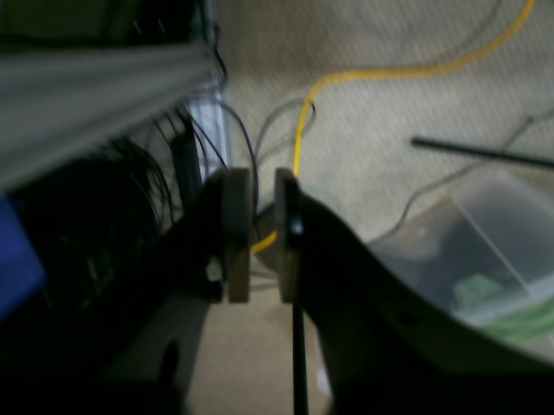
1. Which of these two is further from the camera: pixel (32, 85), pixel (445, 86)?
pixel (445, 86)
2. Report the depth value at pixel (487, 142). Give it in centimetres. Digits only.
65.0
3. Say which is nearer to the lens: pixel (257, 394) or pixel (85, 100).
pixel (85, 100)
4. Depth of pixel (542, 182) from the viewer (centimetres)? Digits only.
68.7
